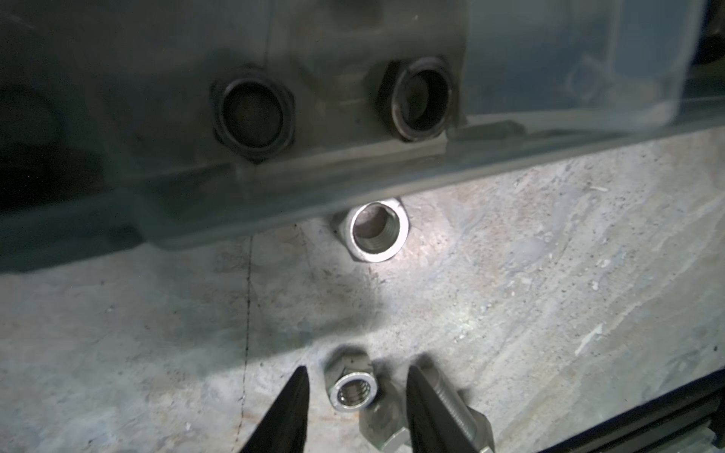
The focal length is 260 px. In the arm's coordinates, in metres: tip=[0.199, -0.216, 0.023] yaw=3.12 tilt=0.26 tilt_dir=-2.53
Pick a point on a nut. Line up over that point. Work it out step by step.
Nut: pixel (353, 388)
Going straight down, the gripper lands at: (345, 342)
Gap right in the image ≈ 0.001 m
Gap up in the image ≈ -0.017 m
Image right, in the arm's axes = (cos(yaw), sin(yaw)) = (cos(3.12), sin(3.12)) = (-1.000, 0.022)
Image up, in the arm's axes = (-sin(yaw), cos(yaw)) = (-0.022, -1.000)
Move = gap right × image right + gap up × image up = 0.001 × (-1.000, 0.022) + (-0.017) × (-0.022, -1.000) = (-0.001, 0.017) m
Target = tip + move = (0.199, -0.216) + (-0.001, 0.017) = (0.198, -0.199) m
Length of the move = √((-0.001)² + 0.017²) = 0.017 m
Already lined up (within 0.02 m)? 0.017 < 0.02, so yes
